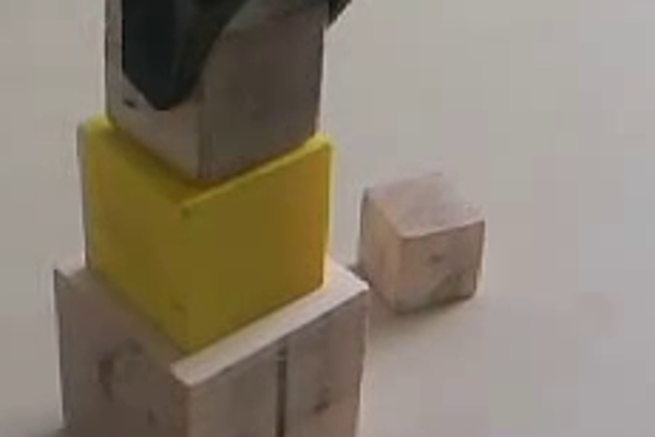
The width of the small wood cube located at x=421, y=231 is 2.0 in.
The yellow cube located at x=205, y=259 sits 17.1 in from the camera.
Seen from the camera, the small wood cube located at x=421, y=231 lies at a depth of 22.4 in.
